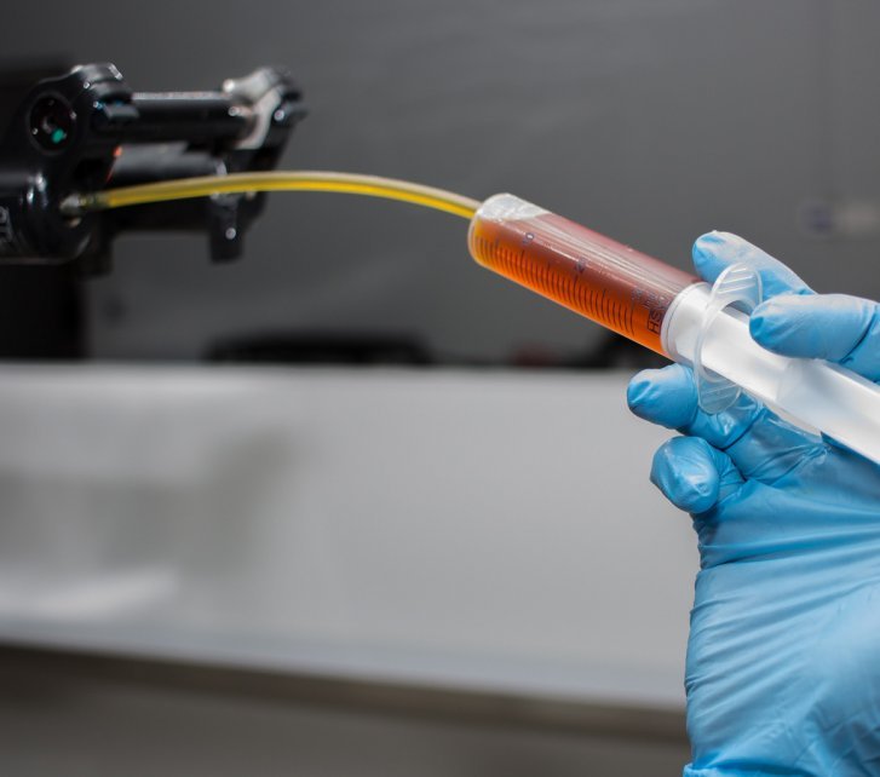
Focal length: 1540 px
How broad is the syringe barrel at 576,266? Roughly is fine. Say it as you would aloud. One inch.
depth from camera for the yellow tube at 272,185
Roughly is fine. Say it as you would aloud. Twenty-two inches.
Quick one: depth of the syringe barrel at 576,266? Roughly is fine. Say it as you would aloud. Twenty inches.
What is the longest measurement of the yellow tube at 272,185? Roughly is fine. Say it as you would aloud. Six inches.
